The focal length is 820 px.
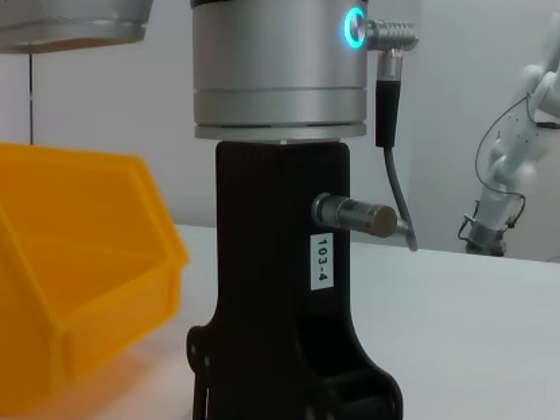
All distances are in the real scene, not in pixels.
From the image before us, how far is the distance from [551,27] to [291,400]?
1994mm

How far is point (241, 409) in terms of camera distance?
10.36 inches

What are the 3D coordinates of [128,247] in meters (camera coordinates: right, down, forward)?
(-0.093, 0.023, 0.502)

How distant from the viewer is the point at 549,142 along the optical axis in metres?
1.821

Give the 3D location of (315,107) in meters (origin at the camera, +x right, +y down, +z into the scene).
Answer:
(0.010, -0.028, 0.225)

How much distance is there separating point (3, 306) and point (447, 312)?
0.332m

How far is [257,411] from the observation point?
25.7cm

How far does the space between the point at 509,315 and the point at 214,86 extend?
43.4 cm

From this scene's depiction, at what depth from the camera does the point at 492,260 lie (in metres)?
0.745

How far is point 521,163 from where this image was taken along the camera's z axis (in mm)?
1859

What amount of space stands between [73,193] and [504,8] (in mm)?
2291

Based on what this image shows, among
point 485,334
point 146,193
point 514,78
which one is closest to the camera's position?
point 146,193

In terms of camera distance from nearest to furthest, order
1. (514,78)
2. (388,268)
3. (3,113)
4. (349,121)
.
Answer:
(349,121)
(388,268)
(3,113)
(514,78)

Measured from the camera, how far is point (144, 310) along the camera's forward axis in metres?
0.460

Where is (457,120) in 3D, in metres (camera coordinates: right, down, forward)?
(0.559, -0.286, 2.660)

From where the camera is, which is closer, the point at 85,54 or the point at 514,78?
the point at 85,54

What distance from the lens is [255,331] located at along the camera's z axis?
9.88 inches

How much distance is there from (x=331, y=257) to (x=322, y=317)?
0.018 m

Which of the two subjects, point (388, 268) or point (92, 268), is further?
point (388, 268)

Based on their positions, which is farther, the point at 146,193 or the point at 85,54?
the point at 85,54

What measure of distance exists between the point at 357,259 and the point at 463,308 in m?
0.136

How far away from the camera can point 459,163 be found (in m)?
2.676

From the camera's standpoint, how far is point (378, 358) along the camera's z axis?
51.8 cm
